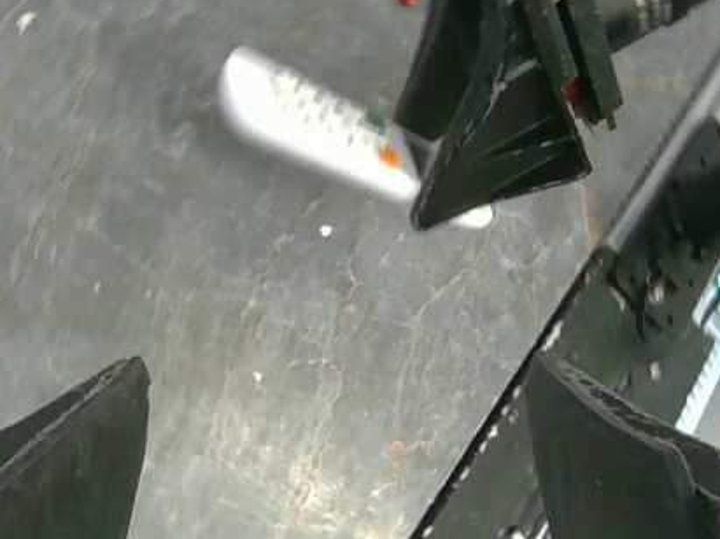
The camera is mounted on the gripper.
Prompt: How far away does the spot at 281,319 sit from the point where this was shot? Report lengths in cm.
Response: 42.6 cm

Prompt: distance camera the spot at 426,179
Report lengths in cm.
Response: 33.5 cm

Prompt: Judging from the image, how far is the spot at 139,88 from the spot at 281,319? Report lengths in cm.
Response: 15.5 cm

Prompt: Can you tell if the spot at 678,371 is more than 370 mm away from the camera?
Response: Yep

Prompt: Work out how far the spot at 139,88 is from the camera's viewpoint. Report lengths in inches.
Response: 16.9 in

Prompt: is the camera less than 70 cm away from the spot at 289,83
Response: Yep

